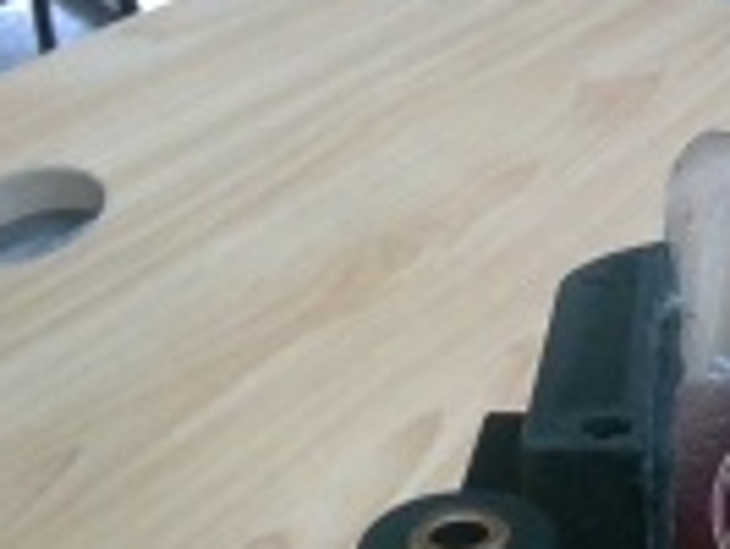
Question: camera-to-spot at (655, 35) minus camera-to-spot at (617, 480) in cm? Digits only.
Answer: 36.5

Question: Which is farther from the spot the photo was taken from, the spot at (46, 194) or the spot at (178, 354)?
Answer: spot at (46, 194)

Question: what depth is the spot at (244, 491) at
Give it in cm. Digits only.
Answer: 31.4

